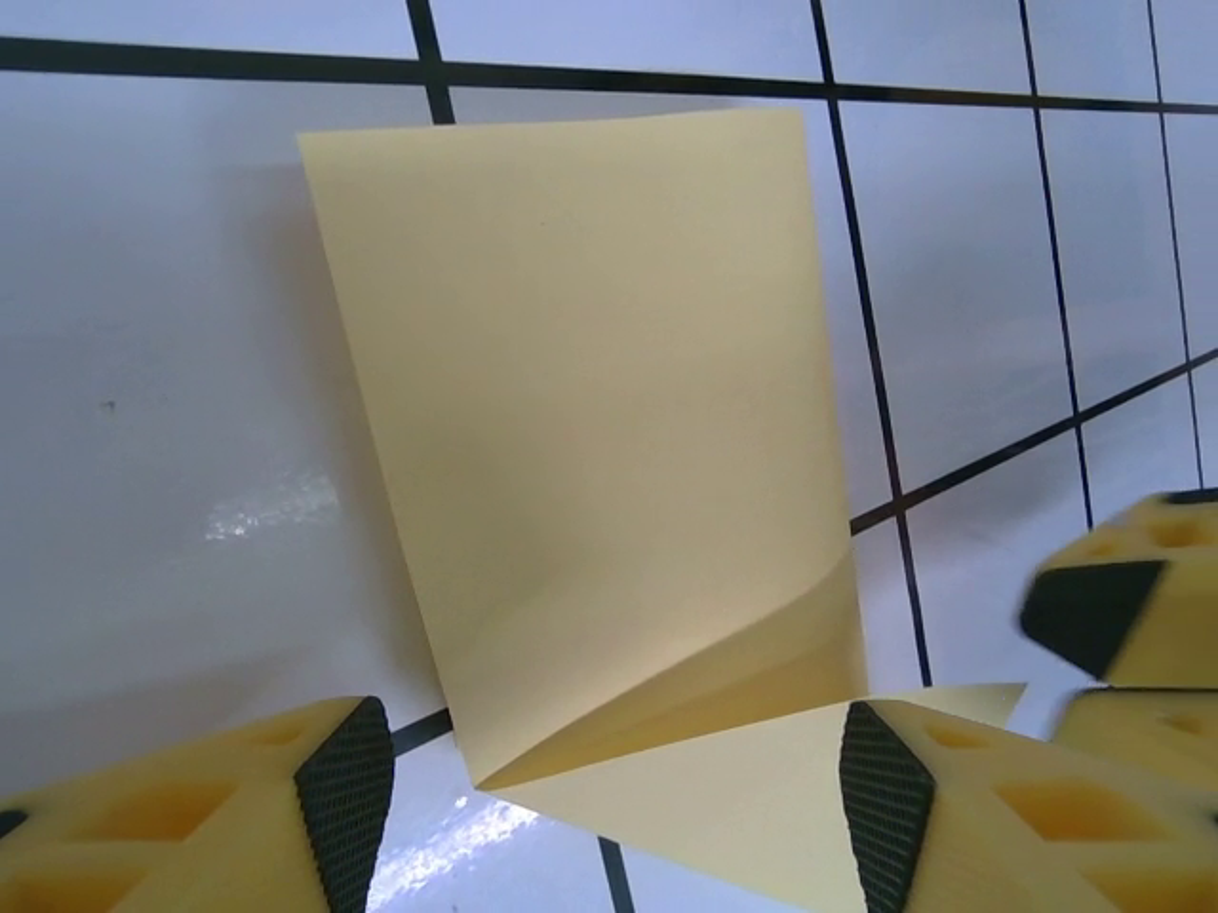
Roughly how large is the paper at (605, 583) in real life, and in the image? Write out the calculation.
Actual size ≈ 12.8 cm
Edge pixels: (550, 125), (637, 842)
Apparent size = √((637 - 550)² + (842 - 125)²) = 722 px
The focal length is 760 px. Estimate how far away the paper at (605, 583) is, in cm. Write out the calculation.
Depth = focal length × actual size / apparent size = 760 × 12.8 / 722 = 13.5 cm
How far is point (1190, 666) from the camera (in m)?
0.140
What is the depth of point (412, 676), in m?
0.116
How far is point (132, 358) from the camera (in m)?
0.095
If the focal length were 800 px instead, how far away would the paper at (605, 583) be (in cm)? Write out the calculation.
Depth = focal length × actual size / apparent size = 800 × 12.8 / 722 = 14.2 cm
